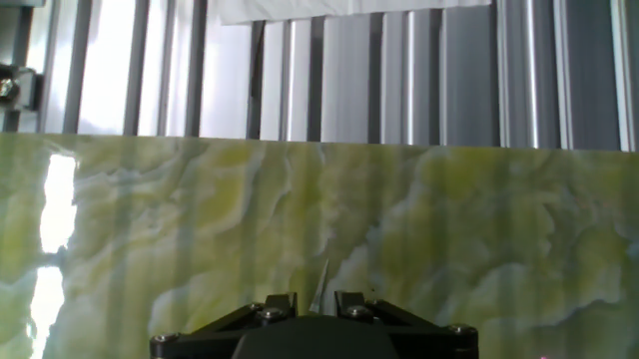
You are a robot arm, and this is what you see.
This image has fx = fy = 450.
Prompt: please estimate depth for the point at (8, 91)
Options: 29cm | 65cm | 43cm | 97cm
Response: 29cm

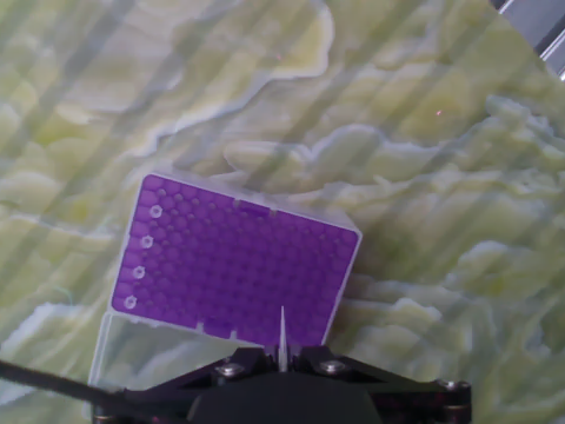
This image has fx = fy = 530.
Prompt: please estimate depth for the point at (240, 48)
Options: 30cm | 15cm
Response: 30cm

